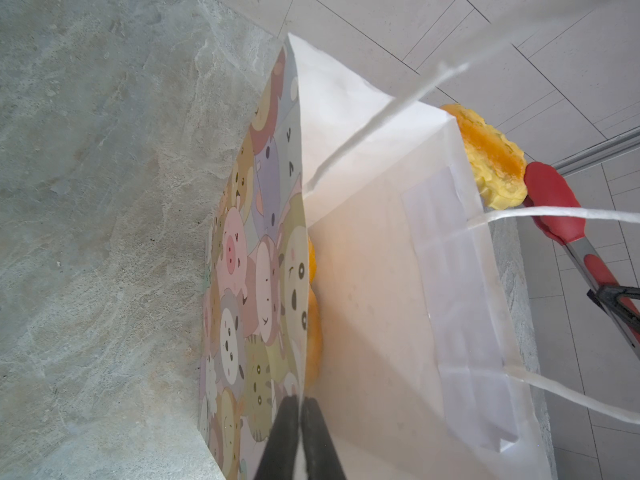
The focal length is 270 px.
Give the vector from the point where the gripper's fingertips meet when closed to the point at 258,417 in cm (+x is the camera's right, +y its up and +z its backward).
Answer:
(-1.9, -2.1, -2.7)

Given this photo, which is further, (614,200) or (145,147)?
(614,200)

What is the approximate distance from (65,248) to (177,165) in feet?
0.49

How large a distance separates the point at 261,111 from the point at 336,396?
24.0cm

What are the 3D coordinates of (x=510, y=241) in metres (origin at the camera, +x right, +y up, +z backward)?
(0.507, -0.007, -0.770)

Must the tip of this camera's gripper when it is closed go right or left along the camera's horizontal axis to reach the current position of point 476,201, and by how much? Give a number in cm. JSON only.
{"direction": "right", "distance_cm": 10.3}

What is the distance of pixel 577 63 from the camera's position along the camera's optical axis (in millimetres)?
588

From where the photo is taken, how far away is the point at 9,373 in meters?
0.21

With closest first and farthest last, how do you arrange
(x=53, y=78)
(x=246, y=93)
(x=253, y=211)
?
(x=253, y=211) < (x=53, y=78) < (x=246, y=93)

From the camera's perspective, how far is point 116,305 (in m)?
0.27

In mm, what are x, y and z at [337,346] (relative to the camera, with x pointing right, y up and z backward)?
(17, -107, -285)

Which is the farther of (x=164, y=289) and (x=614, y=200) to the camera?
(x=614, y=200)

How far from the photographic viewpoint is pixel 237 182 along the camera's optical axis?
175 millimetres

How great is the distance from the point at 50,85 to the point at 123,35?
11.8 cm

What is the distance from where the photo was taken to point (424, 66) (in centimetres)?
60.7

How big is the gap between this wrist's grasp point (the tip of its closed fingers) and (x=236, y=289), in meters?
0.10

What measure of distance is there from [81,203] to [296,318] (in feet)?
1.04

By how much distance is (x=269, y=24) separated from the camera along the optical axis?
0.50 metres

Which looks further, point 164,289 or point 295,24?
point 295,24

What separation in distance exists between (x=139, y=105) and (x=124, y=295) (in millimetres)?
228

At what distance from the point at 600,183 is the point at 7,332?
3.898 ft

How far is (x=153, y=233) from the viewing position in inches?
11.93

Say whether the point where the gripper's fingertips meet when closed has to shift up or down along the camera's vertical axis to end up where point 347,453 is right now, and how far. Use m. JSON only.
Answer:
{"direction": "down", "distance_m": 0.127}

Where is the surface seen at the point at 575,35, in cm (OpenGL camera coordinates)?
(45.9, 34.6, -54.6)

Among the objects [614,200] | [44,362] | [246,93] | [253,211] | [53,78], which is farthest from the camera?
[614,200]

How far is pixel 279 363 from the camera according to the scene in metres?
0.10

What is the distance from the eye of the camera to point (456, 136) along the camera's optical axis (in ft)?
0.59
